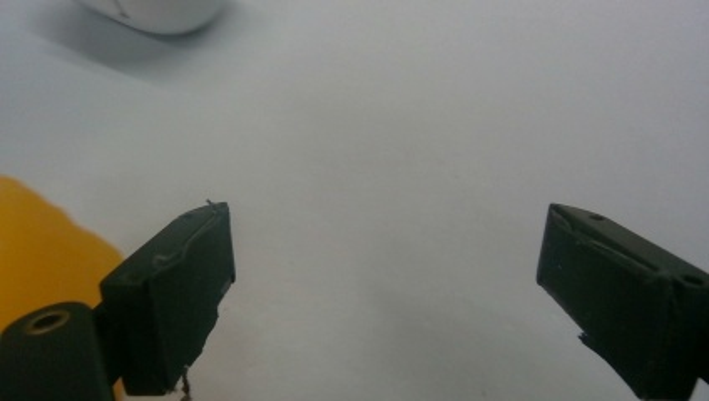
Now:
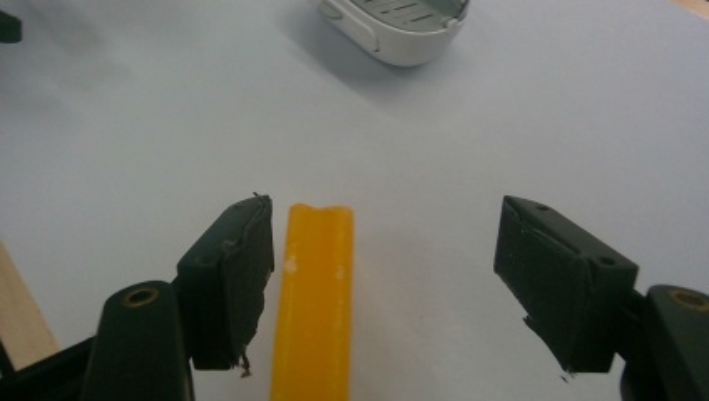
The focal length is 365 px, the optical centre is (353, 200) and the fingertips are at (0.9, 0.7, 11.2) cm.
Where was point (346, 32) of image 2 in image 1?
[90, 5]
